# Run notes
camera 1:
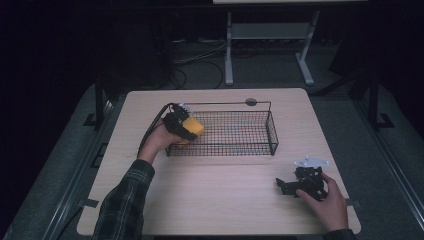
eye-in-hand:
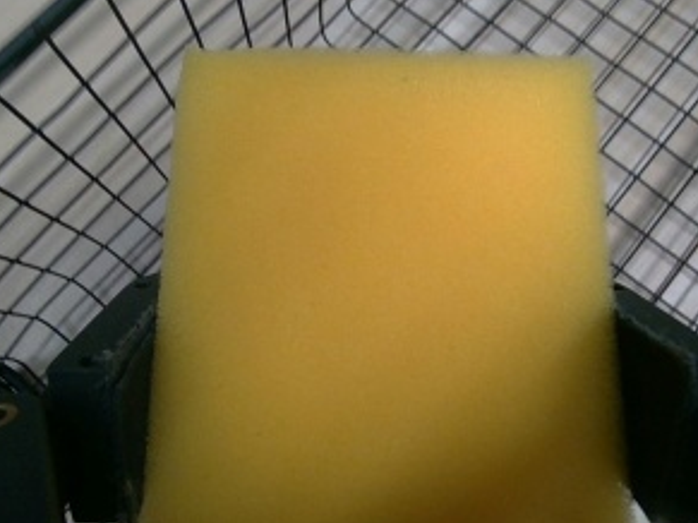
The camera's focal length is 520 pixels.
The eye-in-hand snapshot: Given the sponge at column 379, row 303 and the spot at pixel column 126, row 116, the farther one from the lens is the spot at pixel column 126, row 116.
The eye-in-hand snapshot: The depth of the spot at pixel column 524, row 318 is 3 inches.
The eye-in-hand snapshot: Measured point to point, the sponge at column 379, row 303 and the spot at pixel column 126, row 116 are 5 inches apart.
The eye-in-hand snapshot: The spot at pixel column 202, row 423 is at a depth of 3 inches.
